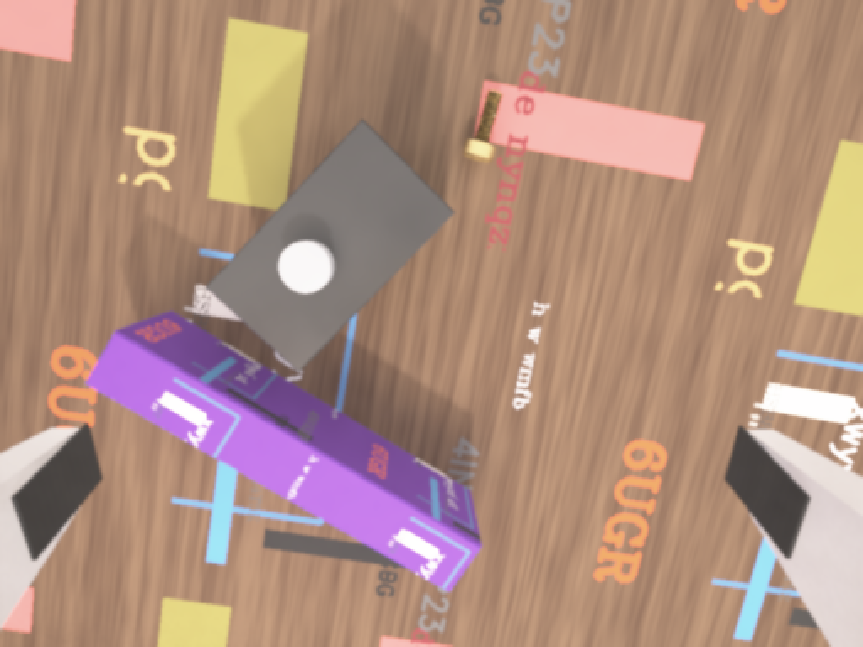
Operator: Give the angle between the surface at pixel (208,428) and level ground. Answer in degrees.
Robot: Approx. 0°
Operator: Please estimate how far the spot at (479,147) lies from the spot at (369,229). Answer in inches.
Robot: Approx. 3 inches
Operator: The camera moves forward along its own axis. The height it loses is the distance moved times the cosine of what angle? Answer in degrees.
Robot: Approx. 10°
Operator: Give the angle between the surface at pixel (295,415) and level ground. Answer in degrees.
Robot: Approx. 90°
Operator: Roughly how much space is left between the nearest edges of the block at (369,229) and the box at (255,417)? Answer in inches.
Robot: Approx. 1 inch
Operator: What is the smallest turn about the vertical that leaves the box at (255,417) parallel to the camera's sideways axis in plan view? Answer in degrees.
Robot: Approx. 33°
